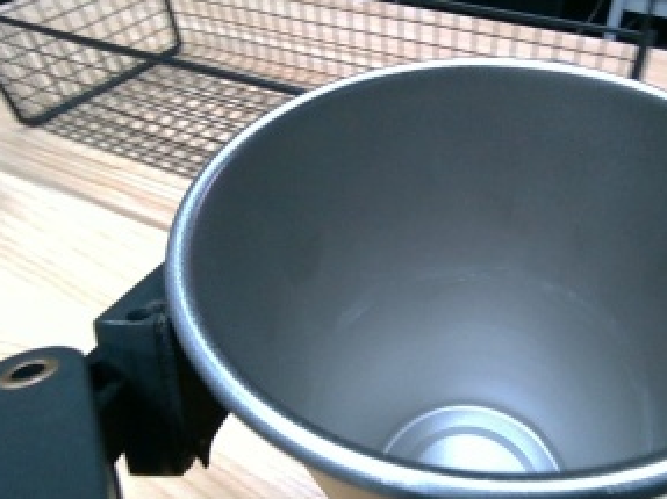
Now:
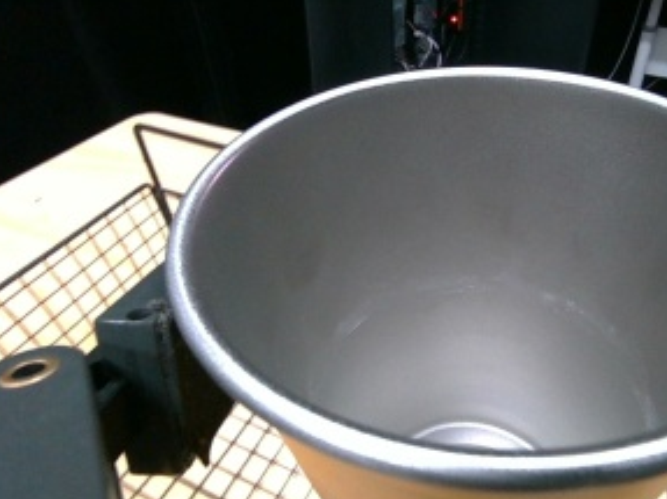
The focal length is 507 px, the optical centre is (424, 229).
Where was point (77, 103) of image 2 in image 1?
hidden
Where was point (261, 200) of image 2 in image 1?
on the gripper
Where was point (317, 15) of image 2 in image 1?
out of view
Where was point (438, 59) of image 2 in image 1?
out of view
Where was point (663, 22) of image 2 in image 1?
out of view
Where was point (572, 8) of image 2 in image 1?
out of view
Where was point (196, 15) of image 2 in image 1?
out of view
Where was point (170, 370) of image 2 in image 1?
on the gripper
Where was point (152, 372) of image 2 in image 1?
on the gripper
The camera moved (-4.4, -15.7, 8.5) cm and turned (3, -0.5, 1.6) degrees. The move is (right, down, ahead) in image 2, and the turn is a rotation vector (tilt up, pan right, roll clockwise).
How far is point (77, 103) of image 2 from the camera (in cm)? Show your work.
Same point in image 1: hidden, so can't triangulate
Estimated depth ≈ 118.5 cm
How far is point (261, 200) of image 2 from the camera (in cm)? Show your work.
Same point in image 1: it moves with the camera, so can't triangulate
Estimated depth ≈ 8.5 cm
